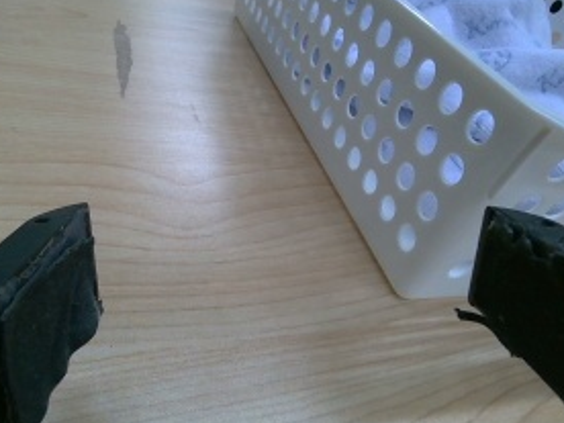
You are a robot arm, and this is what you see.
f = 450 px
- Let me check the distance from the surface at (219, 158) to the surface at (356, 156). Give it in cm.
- Around 6.0 cm, point to point.
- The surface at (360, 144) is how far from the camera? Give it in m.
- 0.183 m or so.
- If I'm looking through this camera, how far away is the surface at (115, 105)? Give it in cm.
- Approximately 20.7 cm.
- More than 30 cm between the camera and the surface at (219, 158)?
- no
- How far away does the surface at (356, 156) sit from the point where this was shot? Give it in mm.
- About 188 mm.
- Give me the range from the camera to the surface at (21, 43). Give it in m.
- Close to 0.222 m.
